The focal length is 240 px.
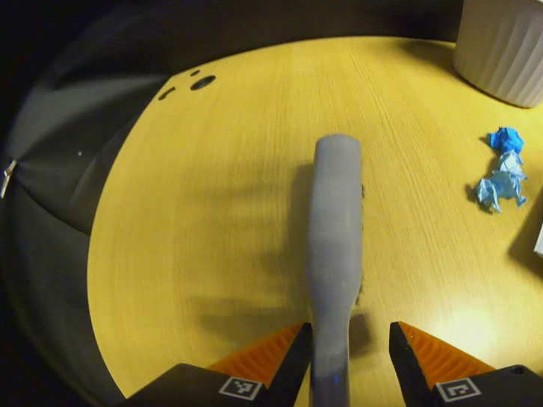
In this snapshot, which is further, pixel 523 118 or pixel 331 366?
pixel 523 118

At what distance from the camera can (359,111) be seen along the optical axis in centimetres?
22.5

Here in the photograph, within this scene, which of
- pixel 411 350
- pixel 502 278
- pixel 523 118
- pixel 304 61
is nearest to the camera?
pixel 411 350

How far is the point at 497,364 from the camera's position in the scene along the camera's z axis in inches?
3.04

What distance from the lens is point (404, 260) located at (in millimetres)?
150

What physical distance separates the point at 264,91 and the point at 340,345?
1.029ft

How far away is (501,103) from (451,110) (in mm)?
107

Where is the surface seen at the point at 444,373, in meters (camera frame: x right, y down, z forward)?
(0.061, 0.079, 0.053)

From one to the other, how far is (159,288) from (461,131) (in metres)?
0.361

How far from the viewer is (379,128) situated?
208mm

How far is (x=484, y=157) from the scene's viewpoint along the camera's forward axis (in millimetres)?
160

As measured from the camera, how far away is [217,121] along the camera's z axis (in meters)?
0.280

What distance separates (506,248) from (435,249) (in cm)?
7.0

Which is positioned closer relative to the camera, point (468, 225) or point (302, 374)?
point (302, 374)

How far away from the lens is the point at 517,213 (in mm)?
127

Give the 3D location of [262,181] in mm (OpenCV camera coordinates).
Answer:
(-9, -22, 217)

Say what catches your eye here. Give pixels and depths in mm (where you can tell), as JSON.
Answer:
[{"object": "paper", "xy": [503, 169]}, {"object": "grey broom", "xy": [334, 244]}, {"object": "white ribbed garbage bin", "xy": [517, 42]}, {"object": "yellow round table", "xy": [211, 207], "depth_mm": 225}]

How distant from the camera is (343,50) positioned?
30.5 centimetres
